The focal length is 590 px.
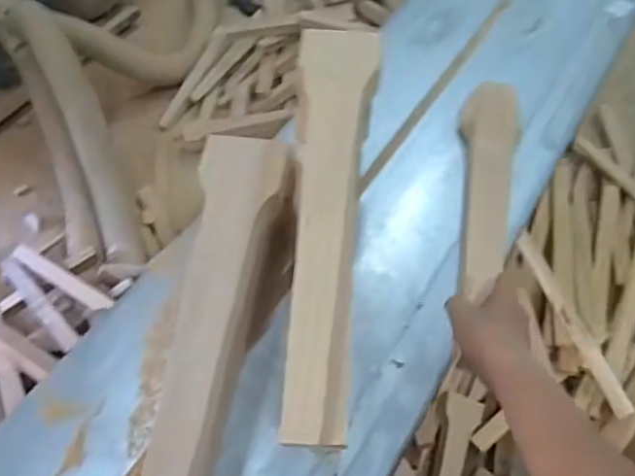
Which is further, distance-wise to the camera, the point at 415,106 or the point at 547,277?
the point at 547,277

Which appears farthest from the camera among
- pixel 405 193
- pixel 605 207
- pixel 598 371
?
pixel 605 207

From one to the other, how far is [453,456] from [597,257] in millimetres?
704

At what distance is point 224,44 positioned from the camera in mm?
2025

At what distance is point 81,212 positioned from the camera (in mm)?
1706

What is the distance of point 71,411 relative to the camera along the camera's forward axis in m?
0.627

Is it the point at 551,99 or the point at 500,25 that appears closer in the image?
the point at 551,99

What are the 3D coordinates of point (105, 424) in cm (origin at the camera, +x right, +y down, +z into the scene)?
(-22.2, 19.6, 62.4)

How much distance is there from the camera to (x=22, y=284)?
1585 mm

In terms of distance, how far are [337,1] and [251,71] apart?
0.381m

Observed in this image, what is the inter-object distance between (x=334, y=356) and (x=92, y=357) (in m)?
0.290

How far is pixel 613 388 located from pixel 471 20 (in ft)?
2.955

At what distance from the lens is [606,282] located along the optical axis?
5.160ft

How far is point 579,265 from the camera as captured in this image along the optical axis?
1613 mm

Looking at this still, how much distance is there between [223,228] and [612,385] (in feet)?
3.691

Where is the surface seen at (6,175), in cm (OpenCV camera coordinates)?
(-96.5, -19.5, 185.5)

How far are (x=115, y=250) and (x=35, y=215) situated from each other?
1.026 ft

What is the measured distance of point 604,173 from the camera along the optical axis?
1.796m

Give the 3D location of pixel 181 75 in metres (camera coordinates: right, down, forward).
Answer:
(-0.511, -0.613, 2.226)

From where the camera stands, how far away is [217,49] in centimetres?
202.9

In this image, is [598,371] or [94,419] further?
[598,371]

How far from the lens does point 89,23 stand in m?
2.088

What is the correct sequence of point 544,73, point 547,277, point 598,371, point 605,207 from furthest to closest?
point 605,207 → point 547,277 → point 598,371 → point 544,73
